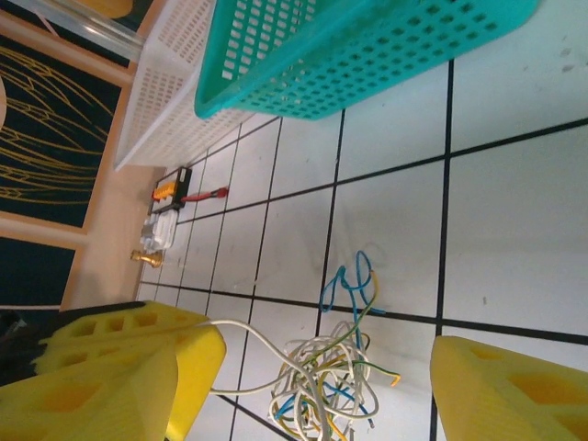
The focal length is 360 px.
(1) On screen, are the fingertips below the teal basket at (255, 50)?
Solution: yes
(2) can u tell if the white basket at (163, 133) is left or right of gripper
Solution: left
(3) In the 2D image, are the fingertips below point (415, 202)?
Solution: yes
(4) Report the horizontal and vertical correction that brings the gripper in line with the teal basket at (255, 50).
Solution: left by 3.8 centimeters and up by 6.7 centimeters
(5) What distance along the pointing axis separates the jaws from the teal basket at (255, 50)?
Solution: around 30.2 centimeters
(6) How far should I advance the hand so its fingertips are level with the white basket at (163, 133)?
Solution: around 38.7 centimeters
